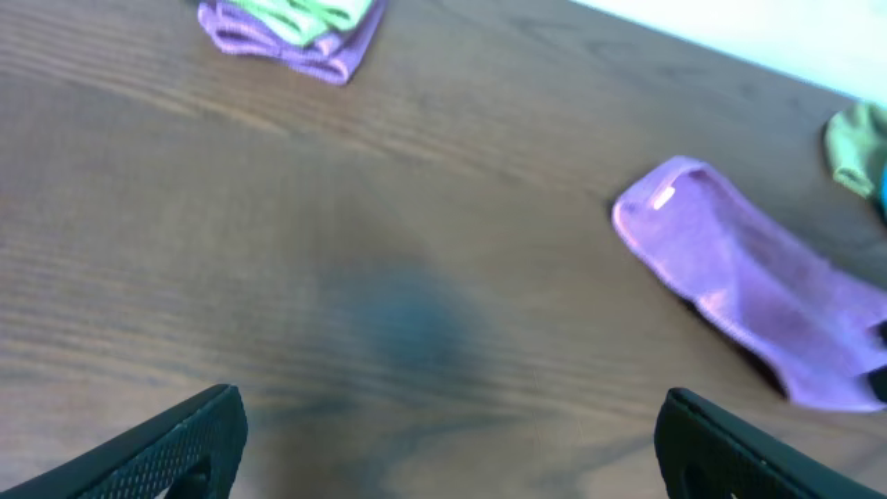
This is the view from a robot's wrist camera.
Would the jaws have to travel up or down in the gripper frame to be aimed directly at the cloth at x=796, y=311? down
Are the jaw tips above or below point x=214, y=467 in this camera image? above
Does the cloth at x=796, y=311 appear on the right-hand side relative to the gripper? yes
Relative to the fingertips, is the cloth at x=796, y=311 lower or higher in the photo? higher
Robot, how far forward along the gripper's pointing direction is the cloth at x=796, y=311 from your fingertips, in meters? 0.223 meters
